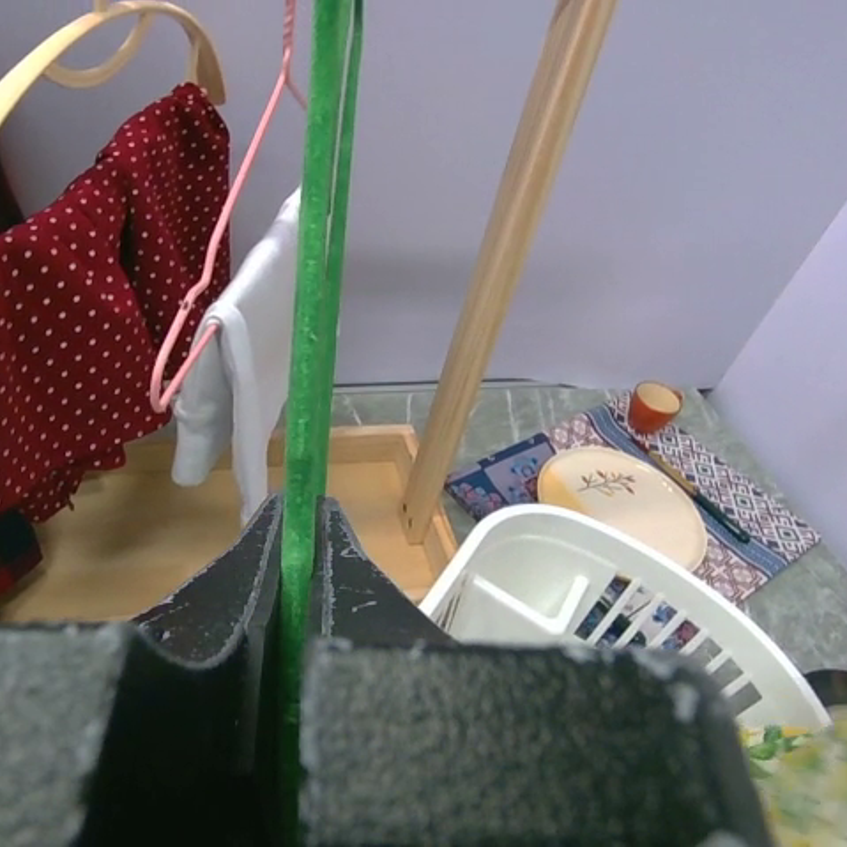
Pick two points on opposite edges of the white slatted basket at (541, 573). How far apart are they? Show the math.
True size ≈ 27.0 cm
Opposite edges: (454, 557), (786, 657)
Apparent size = √((786 − 454)² + (657 − 557)²) = 347 px
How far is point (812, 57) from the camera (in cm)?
73.5
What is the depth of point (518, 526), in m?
0.613
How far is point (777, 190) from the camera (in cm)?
84.9
